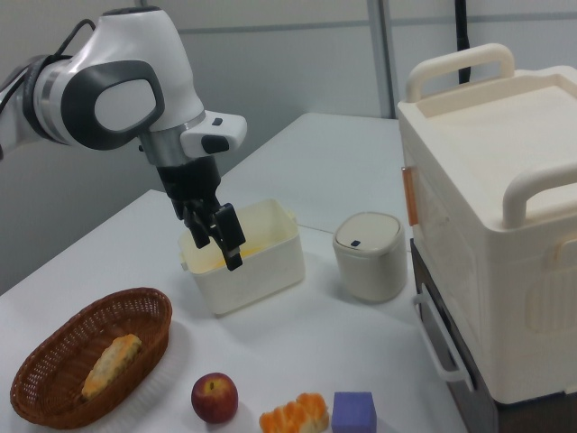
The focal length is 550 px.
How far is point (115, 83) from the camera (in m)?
0.564
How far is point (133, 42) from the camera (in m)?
0.590
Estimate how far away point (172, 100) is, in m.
0.635
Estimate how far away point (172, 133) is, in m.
0.648
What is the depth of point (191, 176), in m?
0.685
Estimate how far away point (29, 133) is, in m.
0.637
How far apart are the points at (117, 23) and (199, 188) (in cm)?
21.6
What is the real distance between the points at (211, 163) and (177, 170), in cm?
4.5
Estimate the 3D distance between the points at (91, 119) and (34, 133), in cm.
12.3
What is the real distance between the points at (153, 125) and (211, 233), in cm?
16.2
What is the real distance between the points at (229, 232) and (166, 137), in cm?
14.3
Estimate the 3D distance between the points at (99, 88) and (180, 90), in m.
0.107
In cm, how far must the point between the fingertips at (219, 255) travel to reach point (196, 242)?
4.6
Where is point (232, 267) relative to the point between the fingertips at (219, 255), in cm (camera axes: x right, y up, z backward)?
2.3, -1.3, 4.4
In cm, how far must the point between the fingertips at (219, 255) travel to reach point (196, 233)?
5.1
